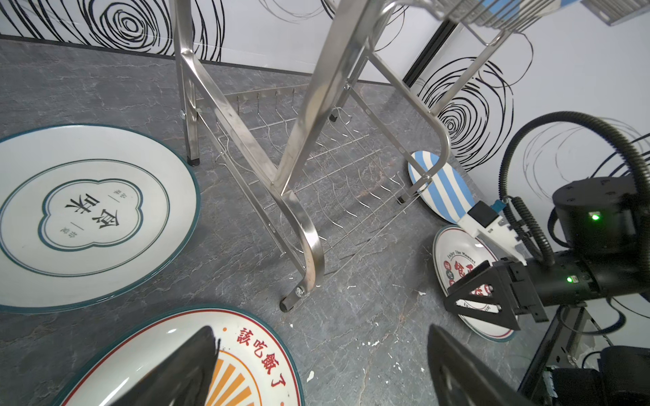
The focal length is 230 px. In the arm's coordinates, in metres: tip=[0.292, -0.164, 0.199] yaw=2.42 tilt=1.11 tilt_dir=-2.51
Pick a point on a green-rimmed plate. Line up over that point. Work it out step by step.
Green-rimmed plate: at (93, 213)
Going straight down, the gripper lands at: (250, 358)
Offset right in the image ~ -0.184 m
Offset up in the image ~ 0.123 m
Image right, in the arm's axes = (cos(yaw), sin(yaw)) = (cos(2.42), sin(2.42)) = (-0.751, 0.661)
Image up, in the arm's axes = (-sin(yaw), cos(yaw)) = (-0.661, -0.751)
Move = offset right * image right + offset up * image up = -0.184 * (-0.751, 0.661) + 0.123 * (-0.661, -0.751) = (0.057, -0.214) m
Goal = tip + move = (0.292, -0.164) + (0.057, -0.214) = (0.349, -0.378) m
Distance to move = sqrt(0.057**2 + (-0.214)**2) = 0.221 m
Lined up before the move (within 0.02 m)? 0.221 >= 0.02, so no
